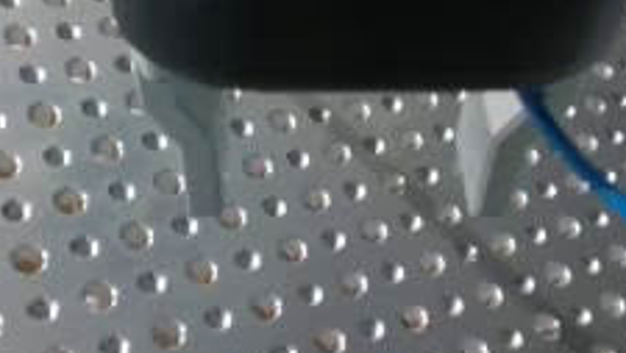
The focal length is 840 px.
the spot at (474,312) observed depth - 25.4 cm
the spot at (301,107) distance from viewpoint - 27.1 cm
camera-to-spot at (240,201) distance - 24.5 cm
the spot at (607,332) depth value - 26.8 cm
